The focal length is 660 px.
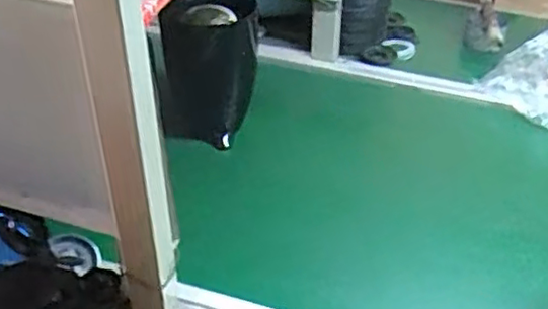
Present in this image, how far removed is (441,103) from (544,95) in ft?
0.53

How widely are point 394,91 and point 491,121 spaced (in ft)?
0.53

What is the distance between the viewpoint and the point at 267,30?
1228mm

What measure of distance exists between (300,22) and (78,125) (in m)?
0.65

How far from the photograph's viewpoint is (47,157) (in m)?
0.69

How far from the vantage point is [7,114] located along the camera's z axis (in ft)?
2.20

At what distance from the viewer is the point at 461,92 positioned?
1.04 m

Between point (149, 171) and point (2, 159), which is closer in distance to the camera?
point (149, 171)

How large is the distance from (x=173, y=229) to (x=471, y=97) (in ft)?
1.91

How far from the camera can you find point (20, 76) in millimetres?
632

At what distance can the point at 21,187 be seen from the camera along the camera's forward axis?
719 millimetres

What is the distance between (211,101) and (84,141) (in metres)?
0.28

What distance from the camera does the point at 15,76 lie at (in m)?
0.64

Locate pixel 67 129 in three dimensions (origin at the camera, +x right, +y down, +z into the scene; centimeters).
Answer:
(-20.0, -2.5, 66.1)

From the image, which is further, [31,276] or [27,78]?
[31,276]

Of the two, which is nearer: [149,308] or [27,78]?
[27,78]

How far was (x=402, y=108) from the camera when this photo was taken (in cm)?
105.4

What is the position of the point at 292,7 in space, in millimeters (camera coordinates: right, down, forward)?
(34, -264, 1184)

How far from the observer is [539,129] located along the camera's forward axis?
3.211ft

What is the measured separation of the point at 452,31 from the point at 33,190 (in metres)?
0.84

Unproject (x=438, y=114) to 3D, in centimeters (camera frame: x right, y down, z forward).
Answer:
(26.4, -6.4, 104.5)
